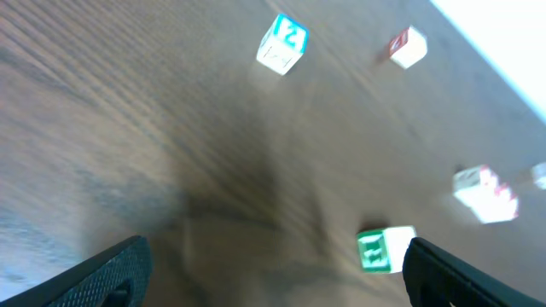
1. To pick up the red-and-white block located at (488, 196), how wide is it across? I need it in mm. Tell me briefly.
Probably around 45 mm.
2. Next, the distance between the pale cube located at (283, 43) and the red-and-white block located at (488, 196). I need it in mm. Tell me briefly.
roughly 271 mm
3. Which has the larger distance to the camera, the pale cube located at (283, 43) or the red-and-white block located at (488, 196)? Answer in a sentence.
The red-and-white block is the more distant one.
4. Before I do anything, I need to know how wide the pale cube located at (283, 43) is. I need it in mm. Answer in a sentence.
It's about 32 mm across.
